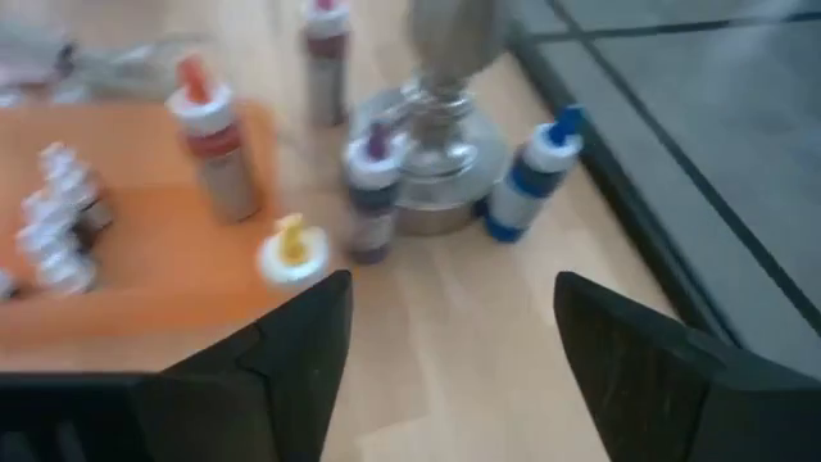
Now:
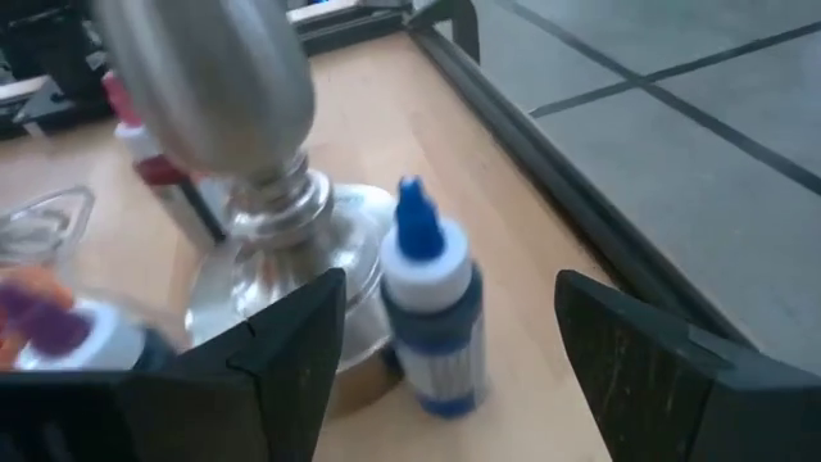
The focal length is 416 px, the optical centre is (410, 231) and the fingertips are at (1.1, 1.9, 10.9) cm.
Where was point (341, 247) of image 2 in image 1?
[459, 138]
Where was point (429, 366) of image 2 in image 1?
[524, 206]
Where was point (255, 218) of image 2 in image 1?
[424, 99]
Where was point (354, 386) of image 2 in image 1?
[454, 218]
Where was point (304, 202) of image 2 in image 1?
[455, 104]
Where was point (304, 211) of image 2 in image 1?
[452, 109]
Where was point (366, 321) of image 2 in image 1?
[467, 183]
